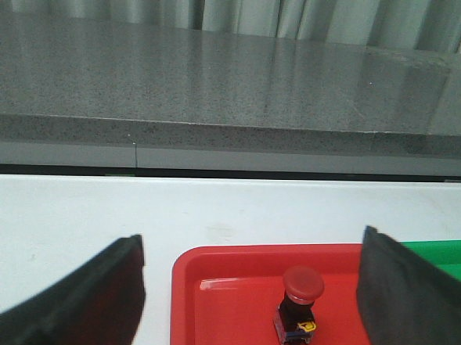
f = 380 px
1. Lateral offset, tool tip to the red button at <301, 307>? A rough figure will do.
50 millimeters to the right
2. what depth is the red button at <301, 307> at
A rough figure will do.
359 millimeters
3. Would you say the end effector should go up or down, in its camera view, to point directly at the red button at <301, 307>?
Down
